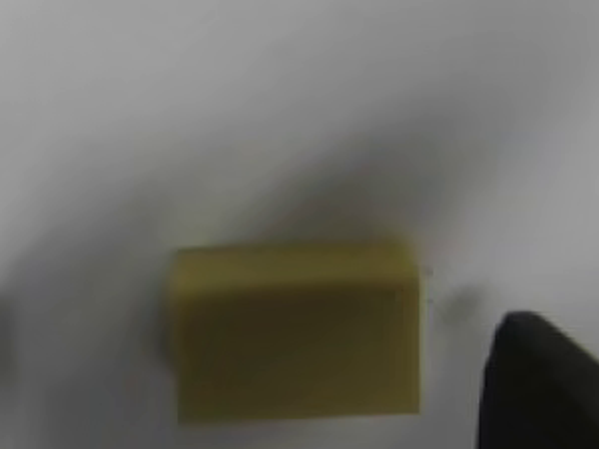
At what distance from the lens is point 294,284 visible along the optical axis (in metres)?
0.123

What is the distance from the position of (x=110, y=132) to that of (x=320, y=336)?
3.8 cm

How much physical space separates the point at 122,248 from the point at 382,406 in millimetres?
40

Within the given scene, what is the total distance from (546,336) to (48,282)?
6.5 cm

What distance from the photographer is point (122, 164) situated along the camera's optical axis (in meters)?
0.127

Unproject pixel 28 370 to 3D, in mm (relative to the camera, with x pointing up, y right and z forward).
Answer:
(-21, -38, 137)

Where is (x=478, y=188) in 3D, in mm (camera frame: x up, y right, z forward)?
(5, 24, 131)

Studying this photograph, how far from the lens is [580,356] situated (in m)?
0.109

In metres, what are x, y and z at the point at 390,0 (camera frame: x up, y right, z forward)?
(0.028, 0.011, 0.122)

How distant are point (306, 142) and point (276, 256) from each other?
1.6cm

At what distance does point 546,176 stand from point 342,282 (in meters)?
0.031

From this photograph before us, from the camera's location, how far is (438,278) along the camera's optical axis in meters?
0.136

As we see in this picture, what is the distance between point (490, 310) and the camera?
138 millimetres

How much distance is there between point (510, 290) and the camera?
5.38 inches

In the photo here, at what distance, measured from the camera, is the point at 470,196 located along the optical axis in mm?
132

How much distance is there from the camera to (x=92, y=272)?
132 mm

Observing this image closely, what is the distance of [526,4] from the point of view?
12.3cm

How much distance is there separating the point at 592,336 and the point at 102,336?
0.068 metres
